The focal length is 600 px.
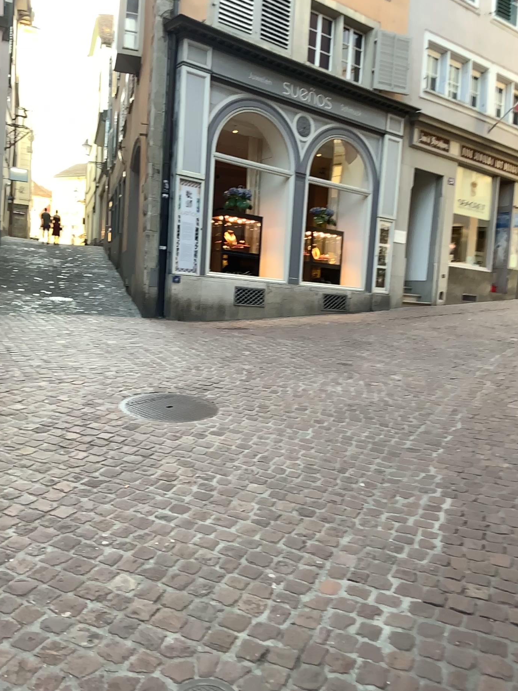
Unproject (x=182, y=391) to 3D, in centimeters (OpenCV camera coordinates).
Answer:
(-61, 37, 478)

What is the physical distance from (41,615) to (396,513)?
171 cm

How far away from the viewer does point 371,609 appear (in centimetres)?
219

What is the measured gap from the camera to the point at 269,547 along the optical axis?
258cm

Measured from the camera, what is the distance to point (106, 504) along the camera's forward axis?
2798 millimetres

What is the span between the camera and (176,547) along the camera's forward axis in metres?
2.50

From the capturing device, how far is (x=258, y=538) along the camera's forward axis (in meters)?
2.64

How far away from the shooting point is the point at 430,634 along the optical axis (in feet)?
6.75

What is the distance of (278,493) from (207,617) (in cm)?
109

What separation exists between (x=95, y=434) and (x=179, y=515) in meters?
1.14

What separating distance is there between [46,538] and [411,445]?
243 cm

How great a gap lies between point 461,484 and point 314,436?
104 centimetres

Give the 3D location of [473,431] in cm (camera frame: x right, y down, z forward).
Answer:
(154, 62, 434)

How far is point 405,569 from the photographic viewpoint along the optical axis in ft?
8.07

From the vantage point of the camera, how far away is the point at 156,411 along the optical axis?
4227 mm

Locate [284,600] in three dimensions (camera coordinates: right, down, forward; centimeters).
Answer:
(9, 93, 221)

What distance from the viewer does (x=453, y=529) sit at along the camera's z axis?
282 centimetres

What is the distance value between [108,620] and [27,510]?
87cm
